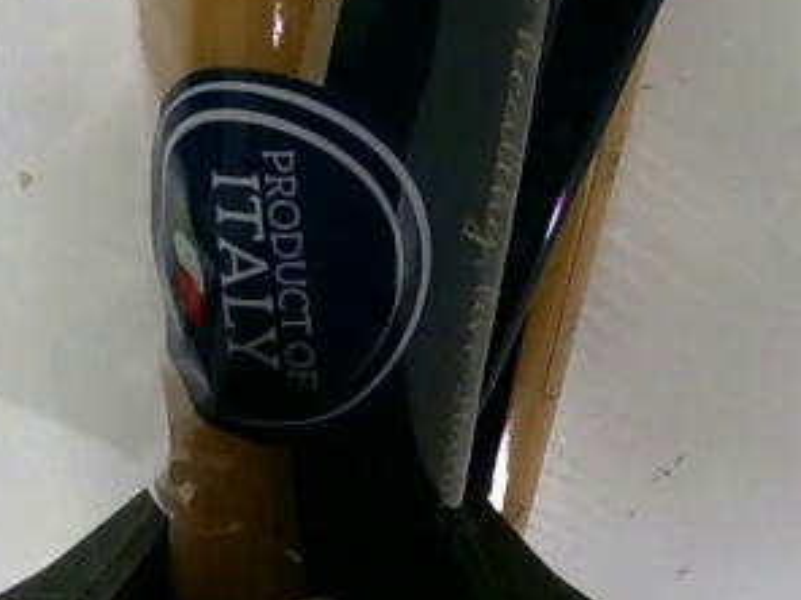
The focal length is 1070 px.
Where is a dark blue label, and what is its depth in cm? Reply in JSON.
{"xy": [288, 220], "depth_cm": 9.5}
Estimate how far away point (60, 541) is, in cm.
15.8
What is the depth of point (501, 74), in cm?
9.5
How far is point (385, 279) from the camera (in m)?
0.098
